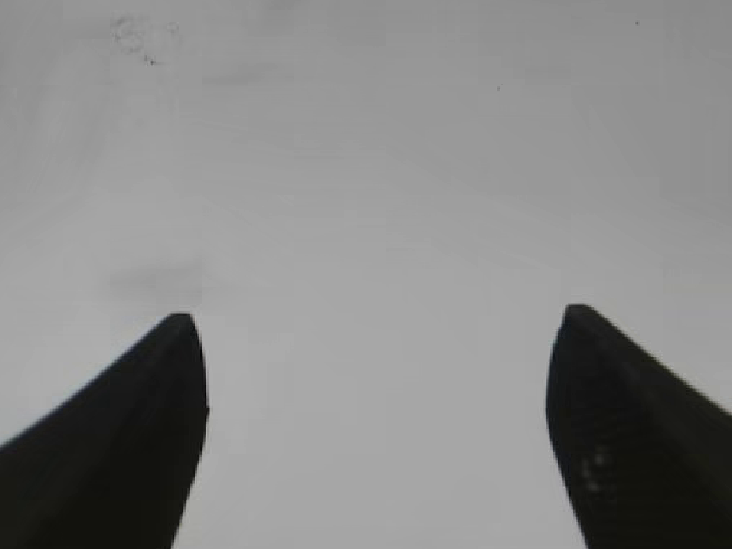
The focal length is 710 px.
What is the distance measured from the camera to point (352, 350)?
1.147 ft

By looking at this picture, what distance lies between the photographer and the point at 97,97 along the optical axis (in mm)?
431

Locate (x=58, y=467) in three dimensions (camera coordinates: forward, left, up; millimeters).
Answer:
(78, 32, -20)

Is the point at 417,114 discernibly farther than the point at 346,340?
Yes

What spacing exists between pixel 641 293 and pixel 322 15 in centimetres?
27.6

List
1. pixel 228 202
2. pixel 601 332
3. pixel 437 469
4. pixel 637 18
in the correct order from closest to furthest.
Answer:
pixel 601 332 < pixel 437 469 < pixel 228 202 < pixel 637 18

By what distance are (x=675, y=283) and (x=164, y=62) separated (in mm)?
331

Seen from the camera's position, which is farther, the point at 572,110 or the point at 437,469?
the point at 572,110

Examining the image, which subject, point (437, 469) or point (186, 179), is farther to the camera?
point (186, 179)

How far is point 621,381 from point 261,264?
0.967 feet

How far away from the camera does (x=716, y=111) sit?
43.4 centimetres

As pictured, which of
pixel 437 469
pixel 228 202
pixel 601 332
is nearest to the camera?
pixel 601 332

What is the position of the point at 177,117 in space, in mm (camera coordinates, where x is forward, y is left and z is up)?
(425, 113, 95)

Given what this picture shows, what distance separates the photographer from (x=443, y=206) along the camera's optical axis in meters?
0.394

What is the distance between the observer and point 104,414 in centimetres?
8.8

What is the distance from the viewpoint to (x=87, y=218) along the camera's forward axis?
387 mm

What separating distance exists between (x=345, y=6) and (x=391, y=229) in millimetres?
187

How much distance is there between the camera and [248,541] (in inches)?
12.06

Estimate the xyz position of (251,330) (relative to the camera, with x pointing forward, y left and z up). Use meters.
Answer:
(0.354, 0.056, -0.027)

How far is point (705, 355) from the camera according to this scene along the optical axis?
13.83 inches

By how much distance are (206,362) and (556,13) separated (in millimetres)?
333

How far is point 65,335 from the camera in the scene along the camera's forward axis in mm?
353
